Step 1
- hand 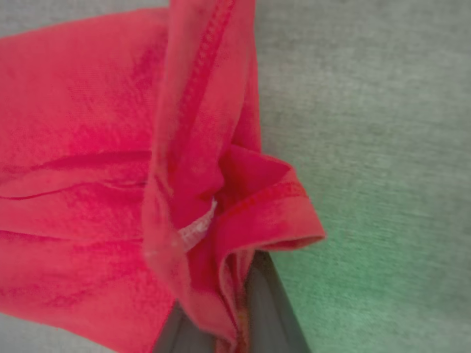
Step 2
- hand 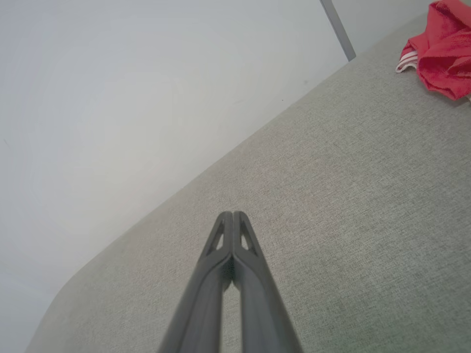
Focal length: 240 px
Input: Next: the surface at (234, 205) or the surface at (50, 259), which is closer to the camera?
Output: The surface at (234, 205) is nearer the lens.
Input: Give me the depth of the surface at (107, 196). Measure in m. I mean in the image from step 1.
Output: I'd say 0.103 metres.
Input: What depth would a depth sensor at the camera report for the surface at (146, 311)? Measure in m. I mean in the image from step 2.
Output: 0.268 metres from the camera.
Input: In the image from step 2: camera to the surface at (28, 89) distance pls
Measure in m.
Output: I'd say 0.535 metres.
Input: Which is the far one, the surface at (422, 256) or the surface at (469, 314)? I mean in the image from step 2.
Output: I'd go with the surface at (422, 256).
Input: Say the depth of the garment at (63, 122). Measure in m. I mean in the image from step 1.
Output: About 0.101 metres from the camera.
